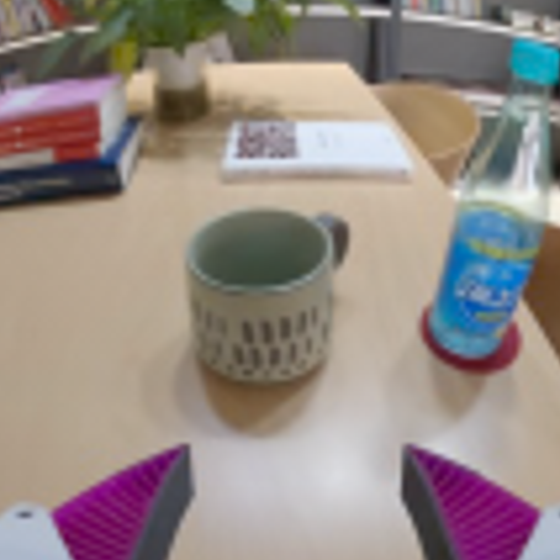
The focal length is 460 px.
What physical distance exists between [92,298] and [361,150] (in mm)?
384

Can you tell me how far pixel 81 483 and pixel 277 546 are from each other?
0.413 ft

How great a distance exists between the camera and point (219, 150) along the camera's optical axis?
0.629 metres

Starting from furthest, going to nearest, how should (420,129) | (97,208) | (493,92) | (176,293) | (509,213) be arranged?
(493,92)
(420,129)
(97,208)
(176,293)
(509,213)

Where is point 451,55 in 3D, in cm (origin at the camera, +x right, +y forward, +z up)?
(82.6, 194.0, 108.8)

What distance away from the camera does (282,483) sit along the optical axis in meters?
0.255

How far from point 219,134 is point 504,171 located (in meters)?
0.515

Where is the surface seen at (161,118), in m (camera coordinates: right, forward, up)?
(-0.203, 0.734, 0.272)

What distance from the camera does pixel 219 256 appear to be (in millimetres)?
329

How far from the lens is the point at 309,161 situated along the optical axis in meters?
0.556

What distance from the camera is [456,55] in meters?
1.937

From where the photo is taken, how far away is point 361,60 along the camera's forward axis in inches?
77.22

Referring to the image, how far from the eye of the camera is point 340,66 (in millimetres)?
1041

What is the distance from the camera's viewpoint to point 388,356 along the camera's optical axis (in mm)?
330

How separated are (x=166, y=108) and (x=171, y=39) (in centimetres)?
17.2

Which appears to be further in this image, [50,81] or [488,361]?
[50,81]

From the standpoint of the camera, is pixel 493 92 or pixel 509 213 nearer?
pixel 509 213

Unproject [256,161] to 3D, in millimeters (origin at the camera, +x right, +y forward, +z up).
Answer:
(-30, 556, 146)

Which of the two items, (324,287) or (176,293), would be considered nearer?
(324,287)

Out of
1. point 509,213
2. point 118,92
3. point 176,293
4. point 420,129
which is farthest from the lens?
point 420,129

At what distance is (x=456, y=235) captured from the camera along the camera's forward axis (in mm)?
285

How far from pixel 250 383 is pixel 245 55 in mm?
1888

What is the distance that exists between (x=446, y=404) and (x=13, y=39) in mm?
2215
